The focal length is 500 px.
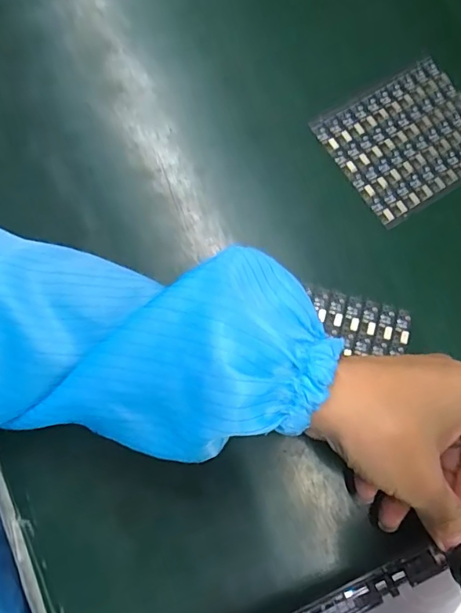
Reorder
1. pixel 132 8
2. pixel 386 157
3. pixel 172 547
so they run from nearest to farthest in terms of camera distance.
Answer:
pixel 172 547 → pixel 386 157 → pixel 132 8

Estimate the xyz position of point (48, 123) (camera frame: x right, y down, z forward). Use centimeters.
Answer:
(-11.2, -11.2, 33.2)

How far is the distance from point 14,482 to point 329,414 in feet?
0.601

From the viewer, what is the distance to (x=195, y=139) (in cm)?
32.9

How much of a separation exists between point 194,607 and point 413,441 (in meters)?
0.147

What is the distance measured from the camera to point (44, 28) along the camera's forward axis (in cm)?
36.9

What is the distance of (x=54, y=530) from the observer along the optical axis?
264 millimetres

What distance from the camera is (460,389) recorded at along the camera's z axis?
210 mm

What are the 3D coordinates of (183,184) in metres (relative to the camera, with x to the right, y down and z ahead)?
(-0.028, -0.075, 0.324)

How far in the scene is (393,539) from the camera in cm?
25.1

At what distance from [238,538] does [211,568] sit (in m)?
0.021

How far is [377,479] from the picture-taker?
0.206m

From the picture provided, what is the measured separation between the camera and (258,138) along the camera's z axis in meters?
0.331

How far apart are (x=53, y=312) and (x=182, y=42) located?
223mm

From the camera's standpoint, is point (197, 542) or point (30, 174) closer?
point (197, 542)

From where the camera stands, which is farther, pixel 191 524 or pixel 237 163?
pixel 237 163

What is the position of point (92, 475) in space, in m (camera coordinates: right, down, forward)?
(-0.075, 0.093, 0.269)

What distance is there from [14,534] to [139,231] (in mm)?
187

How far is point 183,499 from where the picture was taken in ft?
0.852

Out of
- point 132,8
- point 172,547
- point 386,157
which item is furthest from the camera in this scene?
point 132,8

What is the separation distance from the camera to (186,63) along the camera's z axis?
345 mm

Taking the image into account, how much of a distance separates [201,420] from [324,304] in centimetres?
13.0

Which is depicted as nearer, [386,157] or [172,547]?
[172,547]
